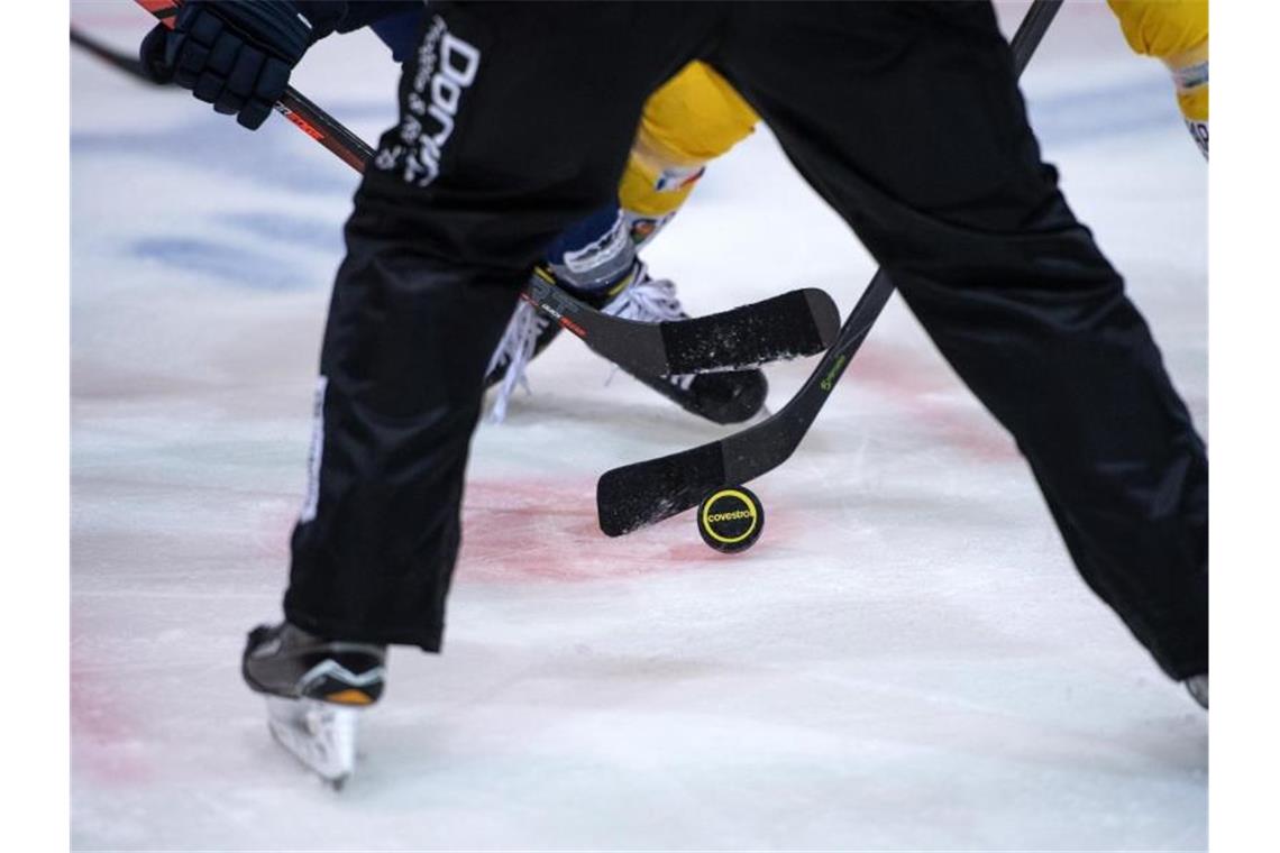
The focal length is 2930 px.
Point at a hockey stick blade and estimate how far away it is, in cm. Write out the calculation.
Position in the image: (697, 333)
Edges: (523, 299), (833, 333)
Size in the image = √((833 − 523)² + (333 − 299)²) = 312 px
True size ≈ 33.6 cm
Depth = focal length × true size ÷ size in the image = 2930 × 33.6 ÷ 312 = 315.5 cm
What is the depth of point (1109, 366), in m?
2.41
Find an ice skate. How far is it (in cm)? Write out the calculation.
Position in the image: (637, 308)
Edges: (509, 330), (765, 378)
Size in the image = √((765 − 509)² + (378 − 330)²) = 260 px
True size ≈ 30.1 cm
Depth = focal length × true size ÷ size in the image = 2930 × 30.1 ÷ 260 = 339.2 cm
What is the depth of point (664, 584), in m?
2.87
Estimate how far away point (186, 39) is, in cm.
278.0
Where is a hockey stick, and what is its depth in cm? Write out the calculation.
Position in the image: (111, 56)
Edges: (71, 30), (162, 84)
Size in the image = √((162 − 71)² + (84 − 30)²) = 106 px
True size ≈ 16.0 cm
Depth = focal length × true size ÷ size in the image = 2930 × 16.0 ÷ 106 = 442.3 cm
